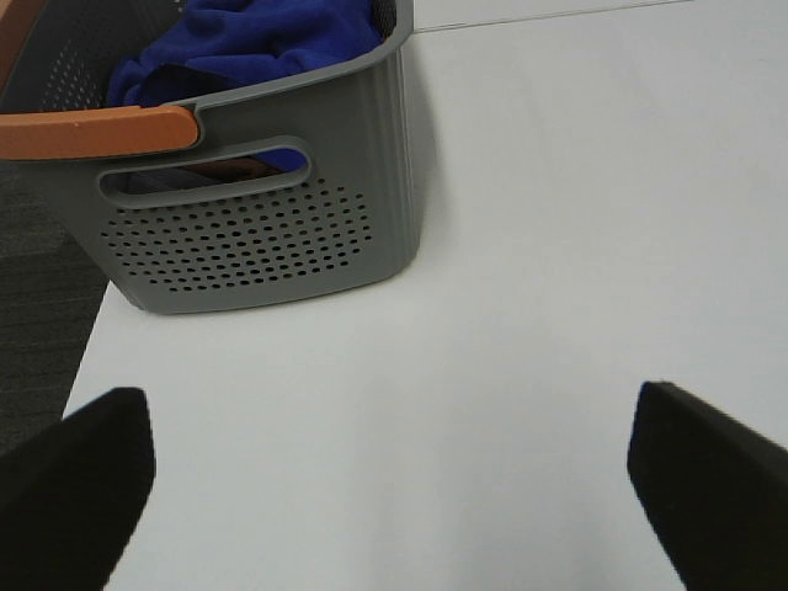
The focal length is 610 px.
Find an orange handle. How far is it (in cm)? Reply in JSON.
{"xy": [97, 131], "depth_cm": 31.0}
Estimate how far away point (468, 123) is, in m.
0.576
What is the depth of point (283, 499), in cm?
36.6
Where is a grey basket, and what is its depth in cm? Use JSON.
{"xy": [265, 235], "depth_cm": 39.3}
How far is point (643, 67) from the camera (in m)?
0.600
